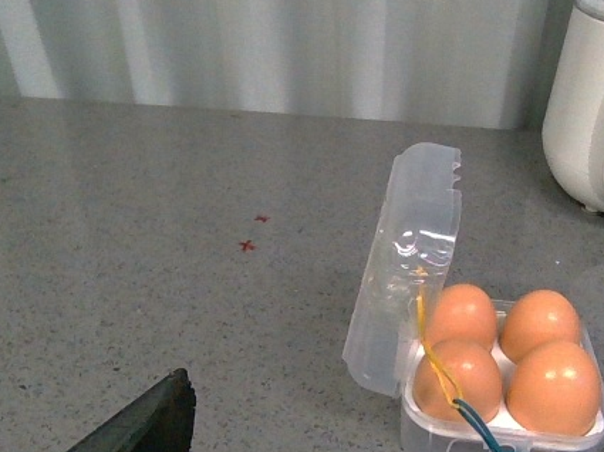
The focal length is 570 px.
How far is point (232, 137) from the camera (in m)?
0.66
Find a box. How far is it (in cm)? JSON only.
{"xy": [408, 266], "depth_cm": 23.0}
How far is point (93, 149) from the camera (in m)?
0.60
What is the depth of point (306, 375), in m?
0.33
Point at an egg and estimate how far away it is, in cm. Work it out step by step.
Position in the image: (553, 397)
Edge pixels: (550, 433), (559, 340)
Apparent span = √((559 - 550)² + (433 - 340)²) = 93 px
Actual span ≈ 4.4 cm
Distance = focal length · actual span / apparent span = 570 · 4.4 / 93 = 27.0 cm
